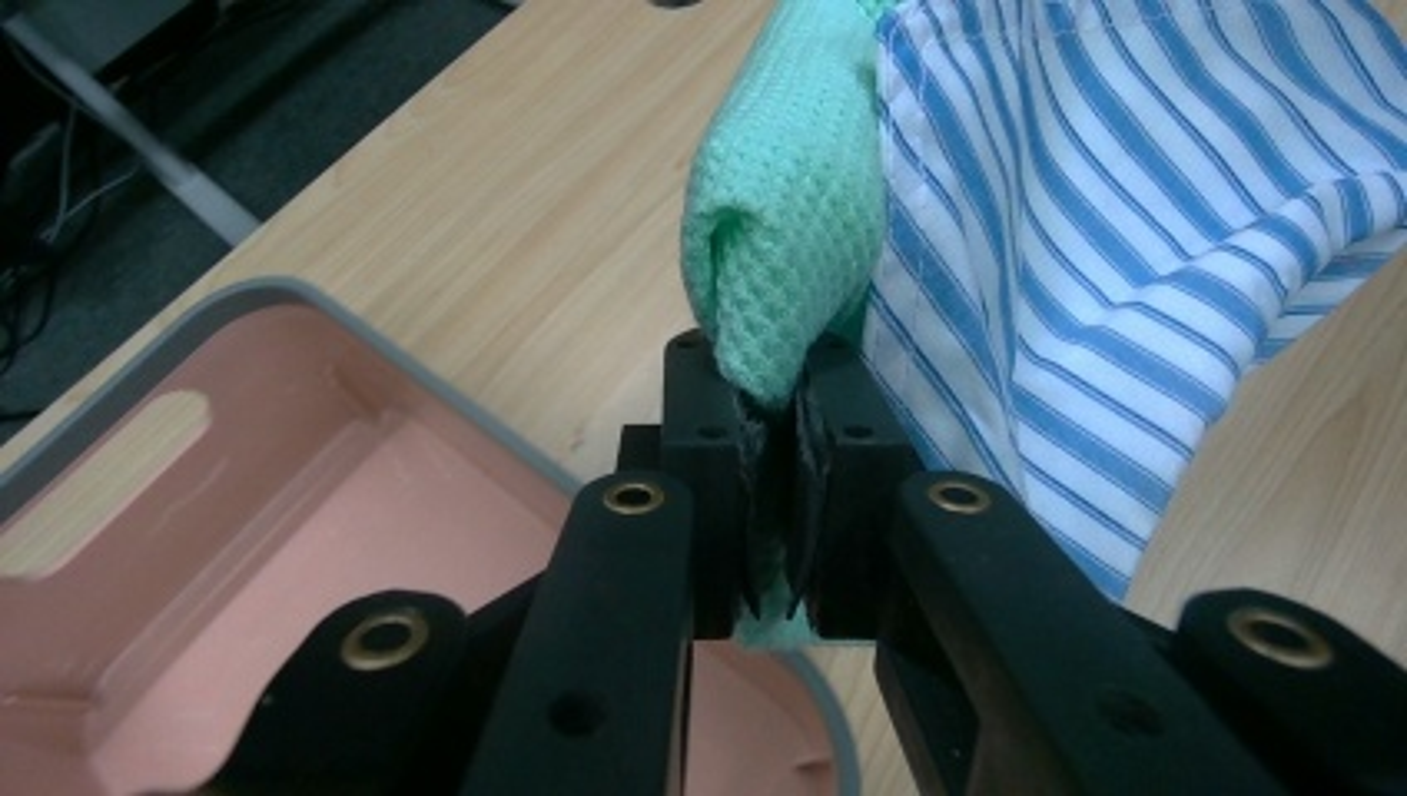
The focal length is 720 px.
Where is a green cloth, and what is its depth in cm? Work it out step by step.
Pixel: (784, 203)
Edge pixels: (690, 198), (882, 206)
Span in the image = sqrt((882 - 690)^2 + (206 - 198)^2) = 192 px
Actual span ≈ 2.5 cm
Depth = focal length * actual span / span in the image = 720 * 2.5 / 192 = 9.4 cm
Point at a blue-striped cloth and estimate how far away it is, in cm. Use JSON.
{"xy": [1126, 247], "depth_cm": 12.1}
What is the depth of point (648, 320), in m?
0.329
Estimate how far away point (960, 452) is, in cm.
10.5
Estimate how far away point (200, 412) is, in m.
0.271
